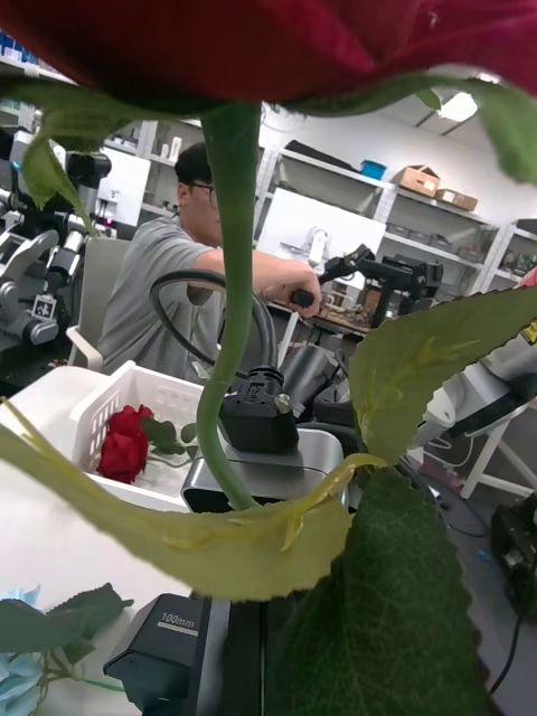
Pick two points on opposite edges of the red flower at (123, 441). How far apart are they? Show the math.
True span ~ 6.3 cm
Opposite edges: (107, 438), (147, 447)
Apparent span = sqrt((147 - 107)**2 + (447 - 438)**2) = 41 px
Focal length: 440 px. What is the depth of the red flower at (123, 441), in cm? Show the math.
Depth = focal length * true span / apparent span = 440 * 6.3 / 41 = 67.6 cm
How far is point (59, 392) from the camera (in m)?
0.91
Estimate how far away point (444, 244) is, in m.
5.39
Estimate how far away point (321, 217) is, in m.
2.70
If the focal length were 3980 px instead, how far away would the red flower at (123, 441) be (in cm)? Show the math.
Depth = focal length * true span / apparent span = 3980 * 6.3 / 41 = 611.6 cm
